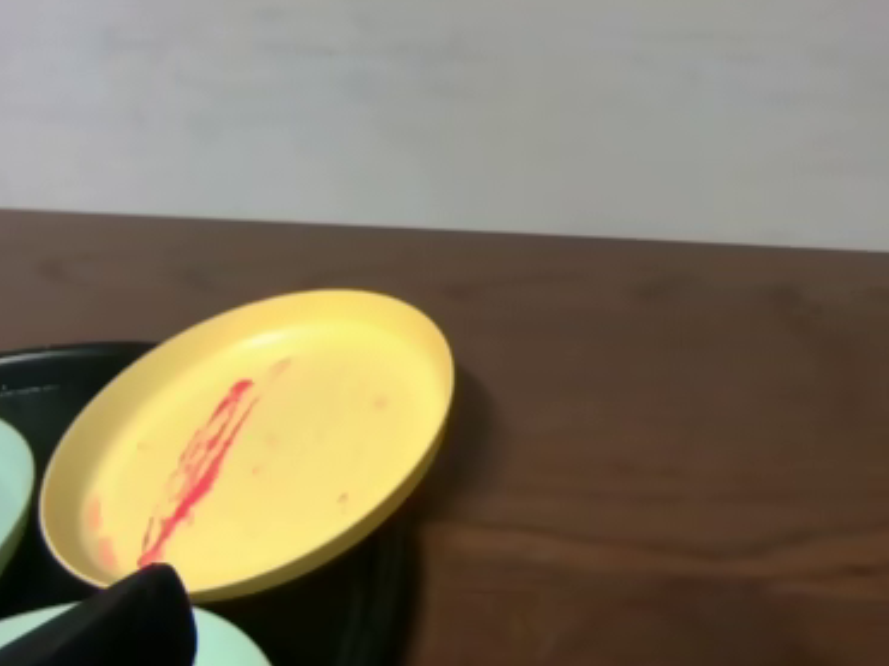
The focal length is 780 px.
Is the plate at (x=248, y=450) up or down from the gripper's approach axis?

Down.

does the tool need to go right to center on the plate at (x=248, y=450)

no

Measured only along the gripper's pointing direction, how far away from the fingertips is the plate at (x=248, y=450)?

Approx. 223 mm.

